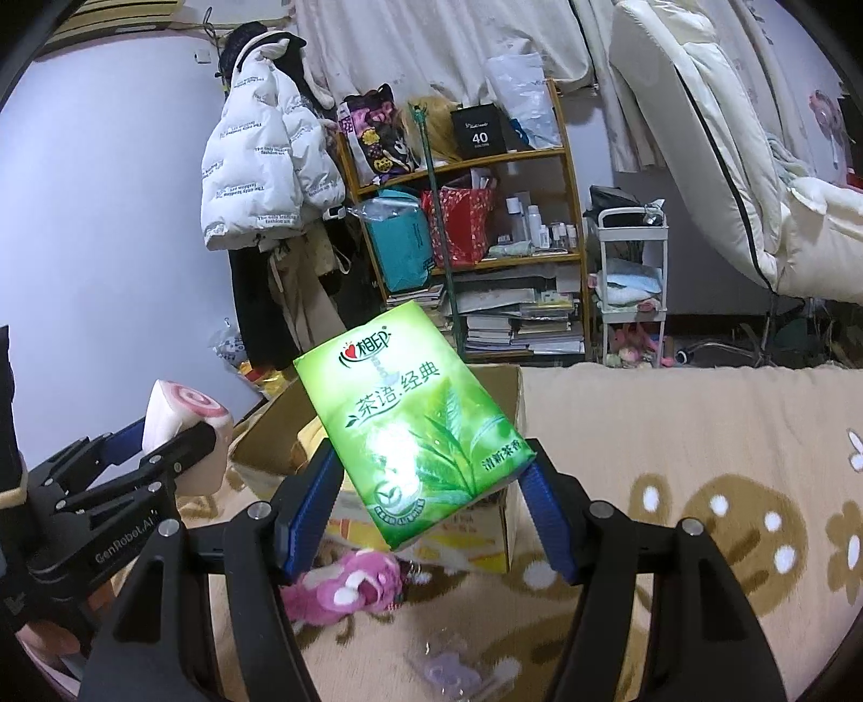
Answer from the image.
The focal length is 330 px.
Before the grasp: does the green tissue pack fit within a 0.026 m grip aperture? No.
Which is at less depth: the green tissue pack or the rug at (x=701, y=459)? green tissue pack
